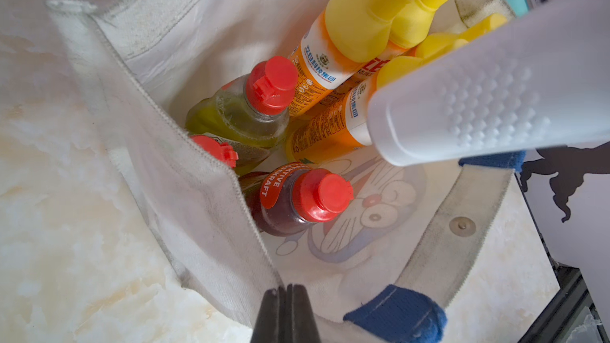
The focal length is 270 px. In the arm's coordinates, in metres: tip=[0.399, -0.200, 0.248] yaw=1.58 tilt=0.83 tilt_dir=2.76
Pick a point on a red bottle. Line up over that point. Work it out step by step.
Red bottle: pixel (300, 196)
Going straight down, the gripper lands at: (280, 305)
Gap right in the image ≈ 0.032 m
Gap up in the image ≈ 0.044 m
Image right, in the arm's axes = (cos(yaw), sin(yaw)) = (cos(1.58), sin(1.58)) = (-0.009, 1.000)
Image up, in the arm's axes = (-sin(yaw), cos(yaw)) = (-1.000, -0.009)
Move = gap right * image right + gap up * image up = 0.032 * (-0.009, 1.000) + 0.044 * (-1.000, -0.009) = (-0.044, 0.032) m
Target = tip + move = (0.399, -0.200) + (-0.044, 0.032) = (0.355, -0.168) m
Length of the move = sqrt((-0.044)^2 + 0.032^2) = 0.054 m
Lined up before moving (within 0.02 m)? 0.054 >= 0.02, so no
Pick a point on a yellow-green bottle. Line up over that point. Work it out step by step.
Yellow-green bottle: pixel (241, 116)
Going straight down, the gripper lands at: (280, 305)
Gap right in the image ≈ 0.001 m
Gap up in the image ≈ 0.097 m
Image right, in the arm's axes = (cos(yaw), sin(yaw)) = (cos(1.58), sin(1.58)) = (-0.009, 1.000)
Image up, in the arm's axes = (-sin(yaw), cos(yaw)) = (-1.000, -0.009)
Move = gap right * image right + gap up * image up = 0.001 * (-0.009, 1.000) + 0.097 * (-1.000, -0.009) = (-0.097, 0.000) m
Target = tip + move = (0.399, -0.200) + (-0.097, 0.000) = (0.302, -0.200) m
Length of the move = sqrt((-0.097)^2 + 0.000^2) = 0.097 m
Lined up before moving (within 0.02 m)? 0.097 >= 0.02, so no
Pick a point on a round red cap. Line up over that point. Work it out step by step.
Round red cap: pixel (271, 85)
Going straight down, the gripper lands at: (280, 305)
Gap right in the image ≈ 0.009 m, ignoring height (the point only appears left of the landing spot because of the viewpoint)
Gap up in the image ≈ 0.102 m
Image right, in the arm's axes = (cos(yaw), sin(yaw)) = (cos(1.58), sin(1.58)) = (-0.009, 1.000)
Image up, in the arm's axes = (-sin(yaw), cos(yaw)) = (-1.000, -0.009)
Move = gap right * image right + gap up * image up = 0.009 * (-0.009, 1.000) + 0.102 * (-1.000, -0.009) = (-0.102, 0.008) m
Target = tip + move = (0.399, -0.200) + (-0.102, 0.008) = (0.297, -0.192) m
Length of the move = sqrt((-0.102)^2 + 0.008^2) = 0.102 m
Lined up before moving (within 0.02 m)? 0.102 >= 0.02, so no
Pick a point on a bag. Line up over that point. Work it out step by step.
Bag: pixel (223, 6)
Going straight down, the gripper lands at: (280, 305)
Gap right in the image ≈ -0.021 m
Gap up in the image ≈ 0.150 m
Image right, in the arm's axes = (cos(yaw), sin(yaw)) = (cos(1.58), sin(1.58)) = (-0.009, 1.000)
Image up, in the arm's axes = (-sin(yaw), cos(yaw)) = (-1.000, -0.009)
Move = gap right * image right + gap up * image up = -0.021 * (-0.009, 1.000) + 0.150 * (-1.000, -0.009) = (-0.150, -0.022) m
Target = tip + move = (0.399, -0.200) + (-0.150, -0.022) = (0.249, -0.222) m
Length of the move = sqrt((-0.150)^2 + (-0.022)^2) = 0.152 m
Lined up before moving (within 0.02 m)? 0.152 >= 0.02, so no
